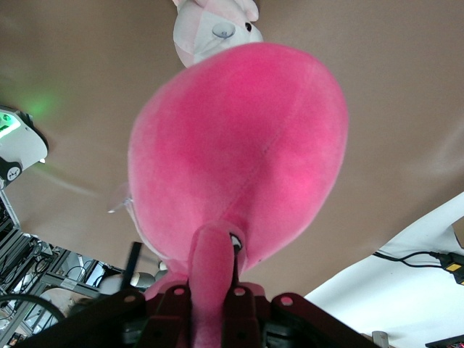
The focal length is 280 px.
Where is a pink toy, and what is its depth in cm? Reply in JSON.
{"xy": [237, 146], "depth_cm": 16.8}
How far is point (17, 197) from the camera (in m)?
1.042
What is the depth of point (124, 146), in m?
0.710
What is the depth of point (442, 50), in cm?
41.4
